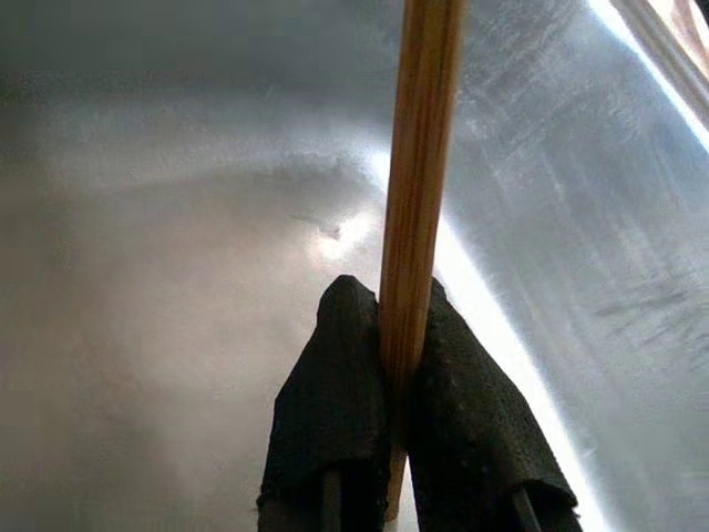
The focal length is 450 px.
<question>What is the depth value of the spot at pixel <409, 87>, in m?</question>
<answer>0.064</answer>
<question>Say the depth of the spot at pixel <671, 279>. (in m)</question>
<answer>0.242</answer>
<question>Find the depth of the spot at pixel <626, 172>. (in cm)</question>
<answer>24.3</answer>
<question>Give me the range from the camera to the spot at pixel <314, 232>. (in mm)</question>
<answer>296</answer>
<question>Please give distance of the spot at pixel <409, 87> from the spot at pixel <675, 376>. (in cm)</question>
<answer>27.0</answer>
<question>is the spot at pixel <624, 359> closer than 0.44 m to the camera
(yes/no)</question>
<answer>Yes</answer>
